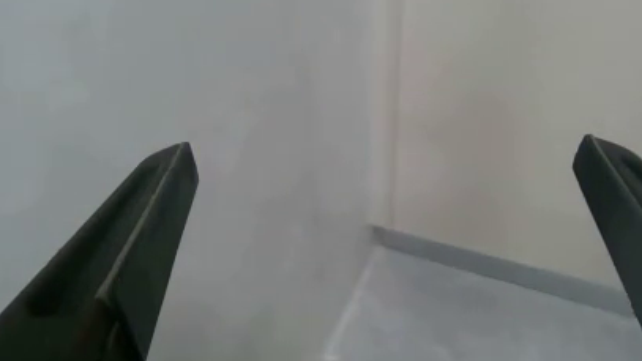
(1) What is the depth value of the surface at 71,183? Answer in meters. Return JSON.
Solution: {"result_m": 0.298}
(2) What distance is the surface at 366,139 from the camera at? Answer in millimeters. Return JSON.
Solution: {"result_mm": 738}
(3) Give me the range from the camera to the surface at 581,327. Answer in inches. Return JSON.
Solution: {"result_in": 32.2}
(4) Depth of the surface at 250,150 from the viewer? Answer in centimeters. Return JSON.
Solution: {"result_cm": 46.8}
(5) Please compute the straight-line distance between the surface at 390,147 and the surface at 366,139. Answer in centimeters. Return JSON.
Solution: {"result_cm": 4.1}
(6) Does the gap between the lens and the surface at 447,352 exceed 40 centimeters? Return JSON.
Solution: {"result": true}
